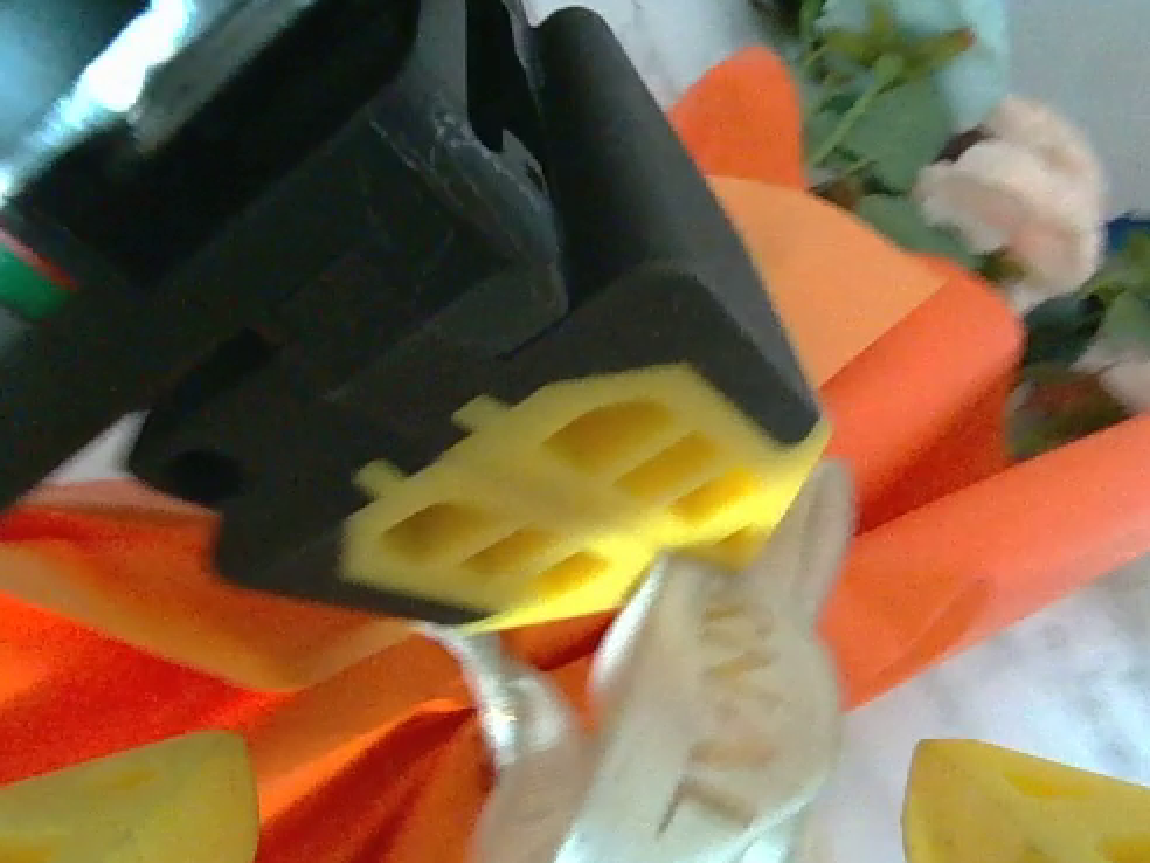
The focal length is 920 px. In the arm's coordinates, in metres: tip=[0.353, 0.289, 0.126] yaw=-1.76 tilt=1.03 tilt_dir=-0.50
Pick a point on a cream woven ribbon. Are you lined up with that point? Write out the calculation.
Cream woven ribbon: at (728, 737)
Going straight down, the gripper lands at: (580, 783)
Error right in the picture ~ 0.015 m
Error up in the picture ~ 0.006 m
Picture right, in the arm's axes = (cos(yaw), sin(yaw)) = (cos(-1.76), sin(-1.76)) = (-0.188, -0.982)
Picture up, in the arm's axes = (-sin(yaw), cos(yaw)) = (0.982, -0.188)
Move = error right * picture right + error up * picture up = 0.015 * (-0.188, -0.982) + 0.006 * (0.982, -0.188) = (0.003, -0.016) m
New position = tip + move = (0.353, 0.289) + (0.003, -0.016) = (0.356, 0.273) m
Distance to move = sqrt(0.003**2 + (-0.016)**2) = 0.016 m
Lined up (within 0.02 m)? 0.016 < 0.02, so yes
